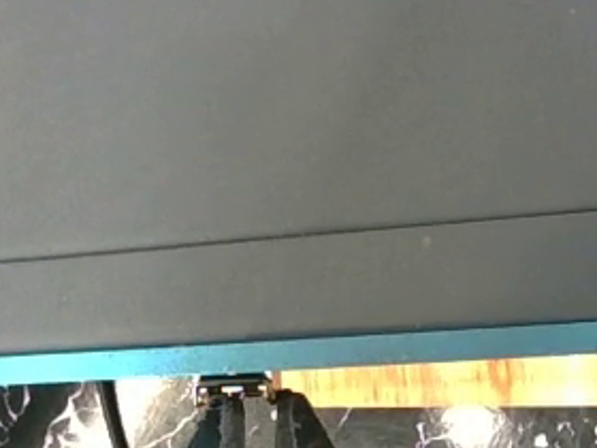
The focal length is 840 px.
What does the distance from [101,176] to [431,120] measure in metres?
0.052

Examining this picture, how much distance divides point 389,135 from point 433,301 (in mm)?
26

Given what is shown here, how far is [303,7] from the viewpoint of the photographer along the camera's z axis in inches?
5.17

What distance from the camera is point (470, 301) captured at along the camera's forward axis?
12.1 cm

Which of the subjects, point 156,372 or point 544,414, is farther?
point 544,414

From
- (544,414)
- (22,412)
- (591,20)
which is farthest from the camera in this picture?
(22,412)

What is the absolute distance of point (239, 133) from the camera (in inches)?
5.15

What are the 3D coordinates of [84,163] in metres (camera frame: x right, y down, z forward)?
(-0.035, -0.010, 0.135)

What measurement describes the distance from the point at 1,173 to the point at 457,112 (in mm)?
74

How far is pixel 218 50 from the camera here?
0.133 metres

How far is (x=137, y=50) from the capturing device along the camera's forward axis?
0.445 ft

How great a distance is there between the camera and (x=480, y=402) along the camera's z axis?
0.415m

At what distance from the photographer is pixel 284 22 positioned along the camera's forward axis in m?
0.132

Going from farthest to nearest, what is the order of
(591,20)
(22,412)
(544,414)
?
(22,412)
(544,414)
(591,20)

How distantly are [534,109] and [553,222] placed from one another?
17 millimetres

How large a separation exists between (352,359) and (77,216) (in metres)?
0.050

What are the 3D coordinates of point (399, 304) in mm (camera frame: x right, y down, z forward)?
(15, 12, 123)

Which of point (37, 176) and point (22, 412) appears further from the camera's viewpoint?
point (22, 412)

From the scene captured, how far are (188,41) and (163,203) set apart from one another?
0.026 m

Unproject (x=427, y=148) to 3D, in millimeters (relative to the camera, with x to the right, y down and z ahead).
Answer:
(19, -11, 125)

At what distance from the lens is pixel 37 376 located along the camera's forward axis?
0.133m

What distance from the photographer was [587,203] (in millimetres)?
121
